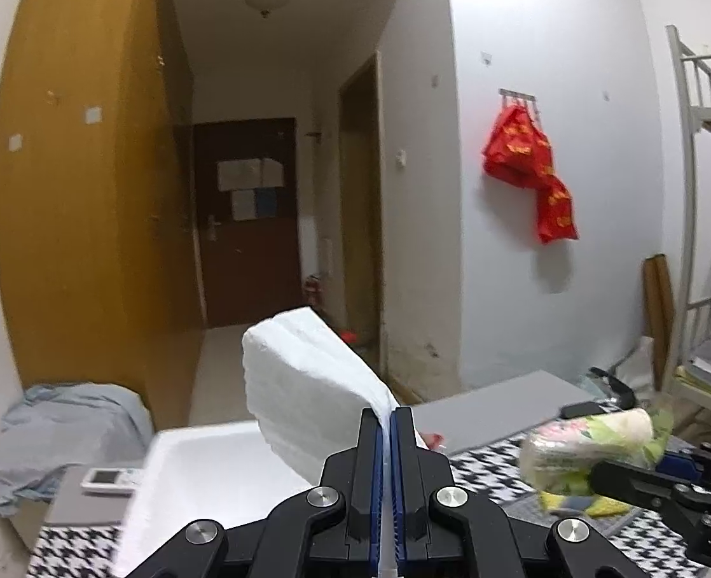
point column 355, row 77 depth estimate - 240.8 centimeters
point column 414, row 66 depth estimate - 165.9 centimeters
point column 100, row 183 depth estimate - 114.5 centimeters
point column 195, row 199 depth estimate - 357.9 centimeters
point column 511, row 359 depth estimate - 166.6 centimeters
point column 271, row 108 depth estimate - 362.9 centimeters
